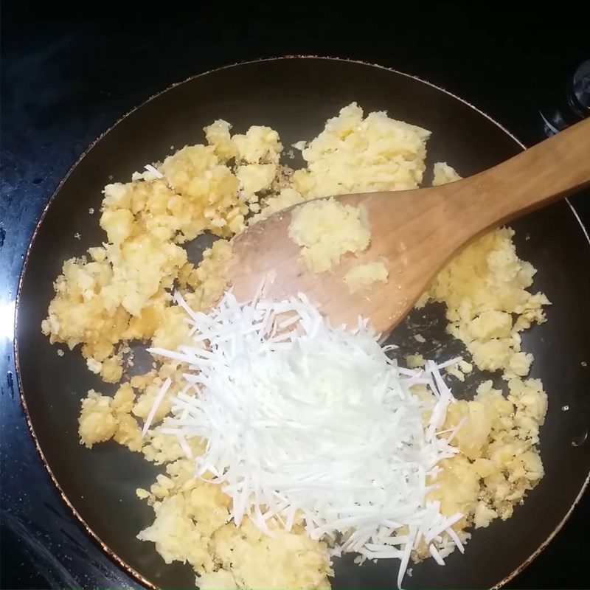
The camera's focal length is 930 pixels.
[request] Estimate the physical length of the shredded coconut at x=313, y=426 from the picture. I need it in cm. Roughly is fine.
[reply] 14cm
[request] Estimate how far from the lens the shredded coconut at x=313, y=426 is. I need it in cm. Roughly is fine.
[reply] 33cm
